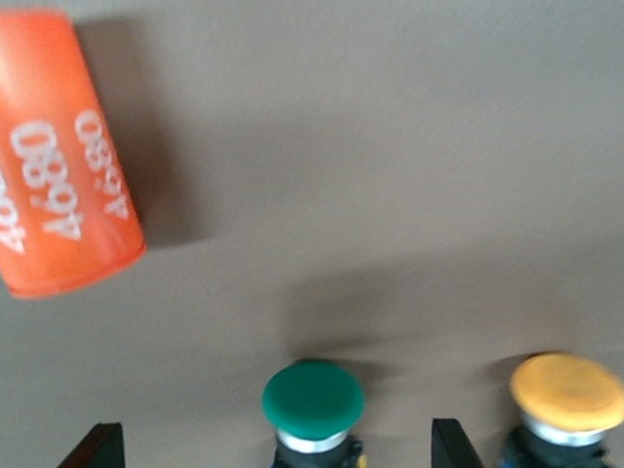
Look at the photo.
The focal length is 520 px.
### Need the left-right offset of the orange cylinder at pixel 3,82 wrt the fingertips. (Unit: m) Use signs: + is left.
0.078

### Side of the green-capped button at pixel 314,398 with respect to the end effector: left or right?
right

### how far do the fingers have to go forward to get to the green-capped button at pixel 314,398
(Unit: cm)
3.2

